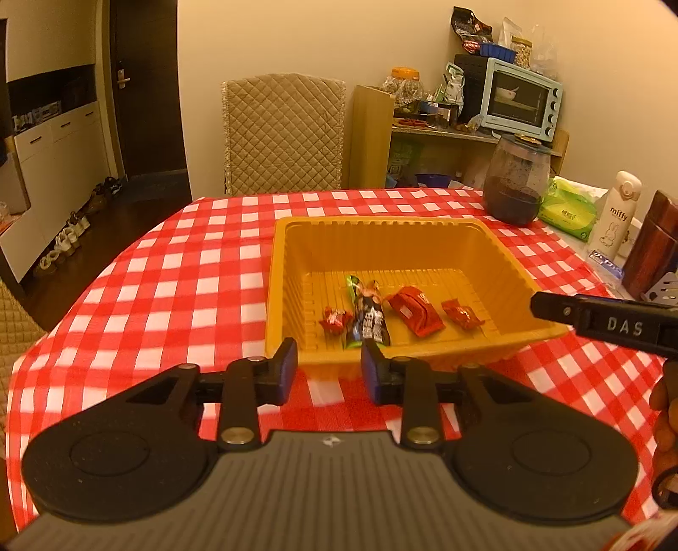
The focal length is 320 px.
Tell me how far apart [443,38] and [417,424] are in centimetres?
154.6

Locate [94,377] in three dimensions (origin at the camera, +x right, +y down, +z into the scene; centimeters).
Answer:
(-23.4, 10.9, 23.4)

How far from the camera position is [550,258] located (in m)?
0.450

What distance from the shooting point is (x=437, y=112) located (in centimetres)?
100.8

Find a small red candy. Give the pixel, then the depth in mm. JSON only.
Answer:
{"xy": [336, 320], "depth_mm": 304}

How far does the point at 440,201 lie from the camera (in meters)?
0.590

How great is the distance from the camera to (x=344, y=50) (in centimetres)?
107.3

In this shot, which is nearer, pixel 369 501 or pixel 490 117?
pixel 369 501

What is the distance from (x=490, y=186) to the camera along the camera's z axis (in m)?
0.539

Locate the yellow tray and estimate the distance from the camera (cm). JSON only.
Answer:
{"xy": [452, 349], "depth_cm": 22.1}

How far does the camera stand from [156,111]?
2302 mm

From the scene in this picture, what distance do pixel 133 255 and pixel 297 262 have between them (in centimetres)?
25.2

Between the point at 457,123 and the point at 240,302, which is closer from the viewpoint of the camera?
the point at 240,302

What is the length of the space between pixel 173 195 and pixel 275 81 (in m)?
1.760

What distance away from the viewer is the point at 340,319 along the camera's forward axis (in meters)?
0.307

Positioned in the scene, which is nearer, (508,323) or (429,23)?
(508,323)

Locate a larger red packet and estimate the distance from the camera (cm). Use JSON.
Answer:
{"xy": [416, 310], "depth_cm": 31.5}

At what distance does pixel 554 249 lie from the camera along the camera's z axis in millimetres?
473

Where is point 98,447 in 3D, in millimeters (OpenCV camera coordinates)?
(-49, 38, 45)

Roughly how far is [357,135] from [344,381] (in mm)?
1170
